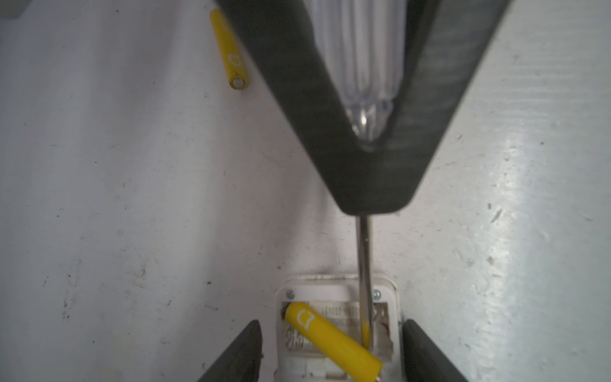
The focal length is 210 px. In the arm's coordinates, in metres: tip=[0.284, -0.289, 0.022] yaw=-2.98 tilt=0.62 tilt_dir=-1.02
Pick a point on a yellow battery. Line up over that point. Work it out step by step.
Yellow battery: at (340, 348)
Where the gripper would land: (327, 332)
Gap right in the image ≈ 0.007 m
Gap up in the image ≈ -0.003 m
Image right, in the arm's axes = (cos(yaw), sin(yaw)) = (cos(-2.98), sin(-2.98)) = (-0.987, -0.161)
Image up, in the arm's axes = (-sin(yaw), cos(yaw)) = (0.161, -0.987)
Move = gap right · image right + gap up · image up = 0.007 · (-0.987, -0.161) + (-0.003) · (0.161, -0.987) = (-0.007, 0.002) m
Goal = tip + move = (0.284, -0.289) + (-0.007, 0.002) = (0.277, -0.287) m
Length of the move = √((-0.007)² + 0.002²) = 0.007 m
Lined up before moving (within 0.02 m)? 0.007 < 0.02, so yes
